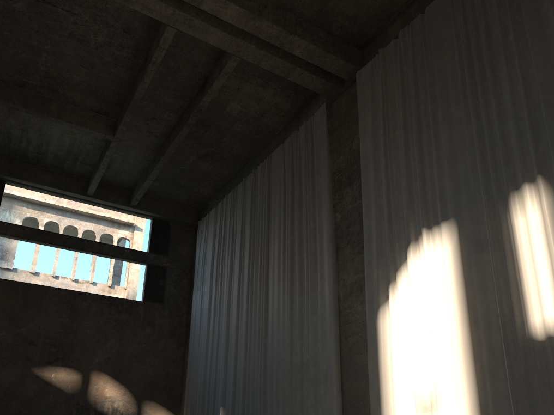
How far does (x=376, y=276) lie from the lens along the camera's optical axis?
836cm

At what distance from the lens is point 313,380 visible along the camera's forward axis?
9068 mm

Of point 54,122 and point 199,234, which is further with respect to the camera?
point 199,234

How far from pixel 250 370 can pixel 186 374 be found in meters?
4.80

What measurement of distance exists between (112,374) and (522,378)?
488 inches

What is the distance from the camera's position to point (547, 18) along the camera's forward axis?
6935mm

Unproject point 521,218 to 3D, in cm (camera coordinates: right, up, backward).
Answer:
(321, -15, -634)

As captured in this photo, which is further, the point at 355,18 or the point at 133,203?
the point at 133,203

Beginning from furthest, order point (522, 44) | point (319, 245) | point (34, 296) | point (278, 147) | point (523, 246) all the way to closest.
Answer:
1. point (34, 296)
2. point (278, 147)
3. point (319, 245)
4. point (522, 44)
5. point (523, 246)

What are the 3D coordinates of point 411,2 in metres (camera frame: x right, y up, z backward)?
(2.63, 3.98, -10.03)

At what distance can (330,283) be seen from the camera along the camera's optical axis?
9521 mm

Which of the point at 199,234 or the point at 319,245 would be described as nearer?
the point at 319,245

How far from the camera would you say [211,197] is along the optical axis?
1718 cm

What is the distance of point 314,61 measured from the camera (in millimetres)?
10684

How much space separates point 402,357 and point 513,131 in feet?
11.9

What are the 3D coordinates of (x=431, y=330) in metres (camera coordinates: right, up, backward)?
(2.29, -1.82, -6.93)

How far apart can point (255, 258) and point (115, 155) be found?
5.71m

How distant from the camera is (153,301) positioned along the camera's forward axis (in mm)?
16073

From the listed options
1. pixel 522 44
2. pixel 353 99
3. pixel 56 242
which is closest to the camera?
pixel 522 44

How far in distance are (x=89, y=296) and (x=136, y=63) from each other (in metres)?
7.53

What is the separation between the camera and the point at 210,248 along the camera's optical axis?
51.7 ft

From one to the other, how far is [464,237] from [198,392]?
9.76 metres

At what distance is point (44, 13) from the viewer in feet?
34.2
